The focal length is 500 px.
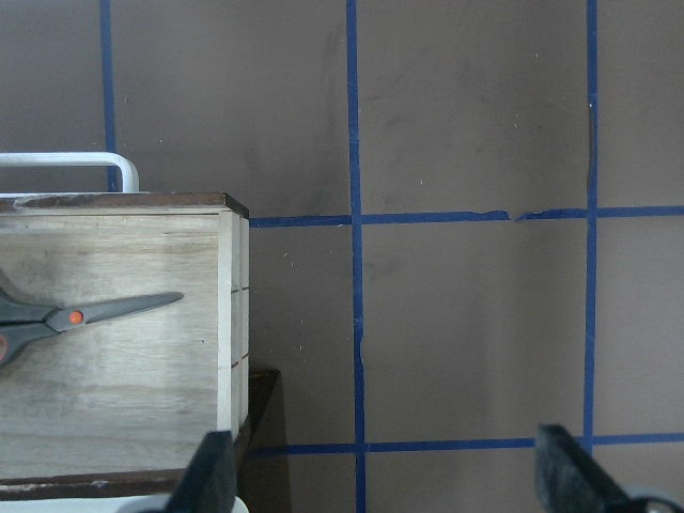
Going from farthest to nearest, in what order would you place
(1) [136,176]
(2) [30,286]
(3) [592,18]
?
(3) [592,18]
(2) [30,286]
(1) [136,176]

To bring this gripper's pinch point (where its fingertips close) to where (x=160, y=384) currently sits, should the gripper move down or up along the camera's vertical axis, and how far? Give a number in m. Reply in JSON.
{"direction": "down", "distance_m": 0.040}

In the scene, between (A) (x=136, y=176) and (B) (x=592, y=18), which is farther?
(B) (x=592, y=18)

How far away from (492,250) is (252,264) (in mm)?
242

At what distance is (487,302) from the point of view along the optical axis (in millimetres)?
505

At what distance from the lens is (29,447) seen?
1.262ft

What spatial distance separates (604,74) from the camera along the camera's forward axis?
487mm

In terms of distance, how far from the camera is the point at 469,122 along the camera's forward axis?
49.1 centimetres

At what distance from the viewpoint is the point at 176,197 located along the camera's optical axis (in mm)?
323

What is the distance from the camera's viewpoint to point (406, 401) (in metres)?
0.512

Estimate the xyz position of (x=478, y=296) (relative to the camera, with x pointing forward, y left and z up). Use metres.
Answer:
(0.504, -0.137, -0.039)

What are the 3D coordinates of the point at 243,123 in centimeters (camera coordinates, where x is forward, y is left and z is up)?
(49.1, 9.9, 13.4)

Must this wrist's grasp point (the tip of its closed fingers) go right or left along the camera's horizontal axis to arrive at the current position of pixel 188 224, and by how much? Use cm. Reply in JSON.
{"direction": "left", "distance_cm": 12.2}

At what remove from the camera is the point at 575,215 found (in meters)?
0.498

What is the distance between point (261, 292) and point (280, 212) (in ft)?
0.274

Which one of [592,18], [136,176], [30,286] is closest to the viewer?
[136,176]

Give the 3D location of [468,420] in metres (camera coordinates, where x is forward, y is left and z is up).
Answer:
(0.514, -0.130, -0.168)

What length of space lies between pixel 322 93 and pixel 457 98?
0.439 ft

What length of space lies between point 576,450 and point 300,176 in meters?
0.404

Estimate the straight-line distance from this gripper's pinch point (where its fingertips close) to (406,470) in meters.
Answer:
0.397

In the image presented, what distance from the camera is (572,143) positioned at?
0.492 meters

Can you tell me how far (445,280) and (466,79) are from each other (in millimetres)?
200

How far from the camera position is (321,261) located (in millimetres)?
502

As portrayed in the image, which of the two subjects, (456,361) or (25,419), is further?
(456,361)

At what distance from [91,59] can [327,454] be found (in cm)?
46.4

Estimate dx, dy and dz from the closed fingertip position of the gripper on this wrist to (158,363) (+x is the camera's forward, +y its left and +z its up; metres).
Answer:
(0.226, 0.156, -0.024)

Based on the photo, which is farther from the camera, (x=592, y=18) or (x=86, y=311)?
(x=592, y=18)
